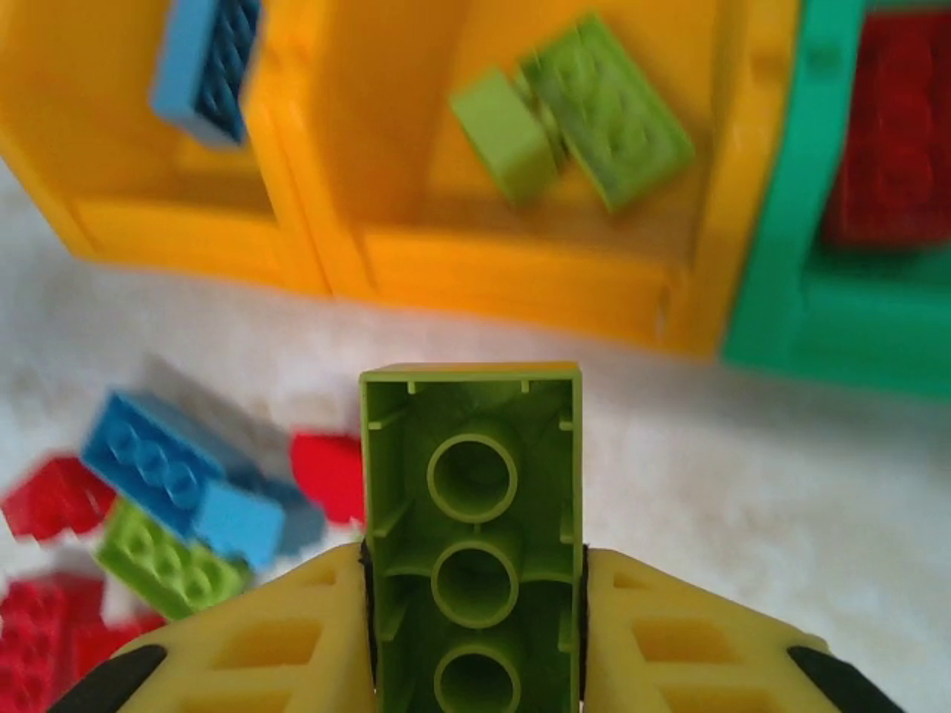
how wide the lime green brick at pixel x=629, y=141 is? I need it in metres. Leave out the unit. 0.031
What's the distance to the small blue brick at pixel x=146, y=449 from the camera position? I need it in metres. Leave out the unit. 0.220
